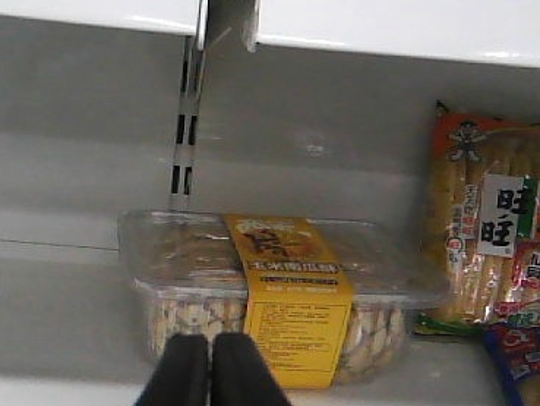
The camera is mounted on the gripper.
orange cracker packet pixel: [493, 230]
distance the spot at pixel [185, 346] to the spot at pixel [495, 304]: 0.603 metres
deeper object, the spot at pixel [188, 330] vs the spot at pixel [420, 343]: the spot at pixel [420, 343]
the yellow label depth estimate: 0.504 metres
